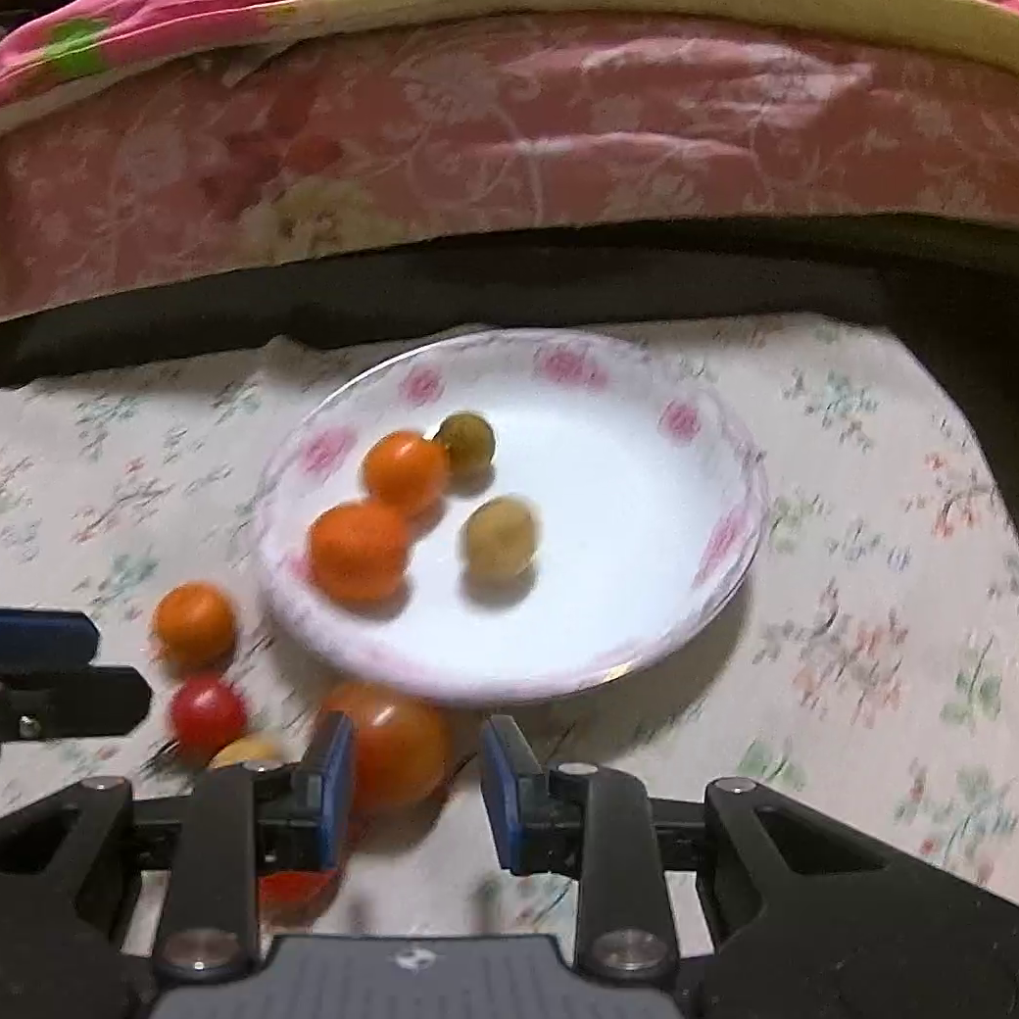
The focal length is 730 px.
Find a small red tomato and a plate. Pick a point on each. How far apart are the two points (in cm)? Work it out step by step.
Small red tomato: at (208, 715), depth ~ 22.4 cm
Plate: at (643, 477), depth ~ 27.5 cm
Difference in the image plane ~ 17.5 cm
Depth difference = 27.5 - 22.4 = 5.1 cm
Straight-line distance = sqrt(difference in the image plane**2 + depth difference**2) = sqrt(17.5**2 + 5.1**2) = 18.2 cm
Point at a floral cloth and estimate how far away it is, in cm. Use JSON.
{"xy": [883, 671], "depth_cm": 21.2}
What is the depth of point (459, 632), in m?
0.248
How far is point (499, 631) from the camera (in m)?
0.247
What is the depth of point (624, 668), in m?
0.199
